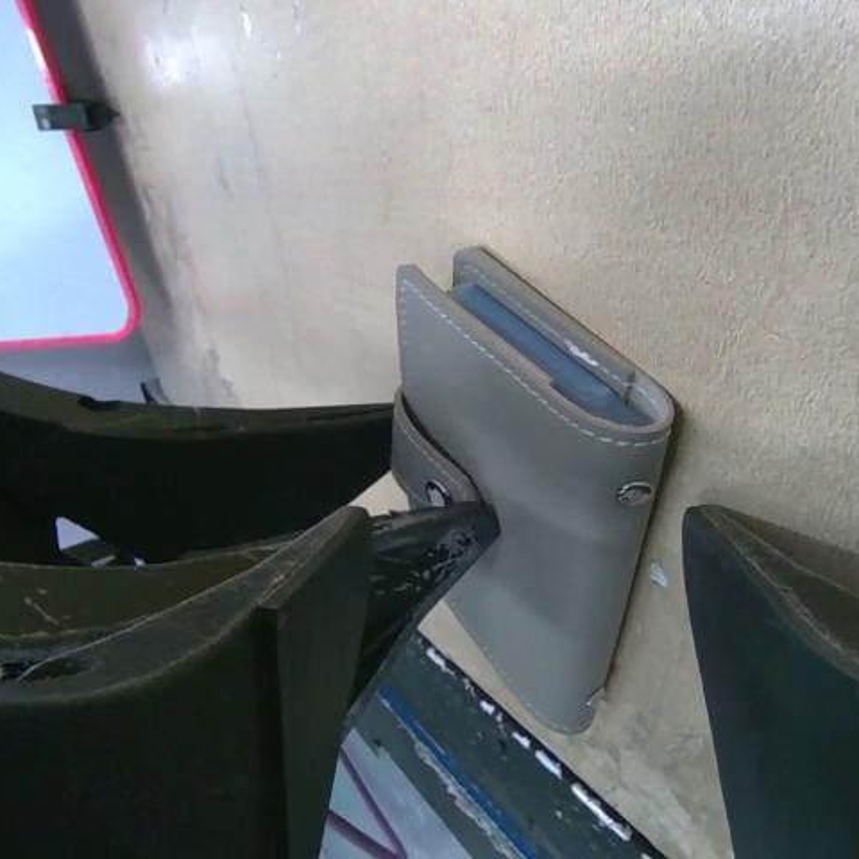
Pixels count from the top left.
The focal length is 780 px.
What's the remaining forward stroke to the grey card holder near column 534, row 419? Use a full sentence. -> For the fingertips to be even with the grey card holder near column 534, row 419, the arm must advance 20 mm.
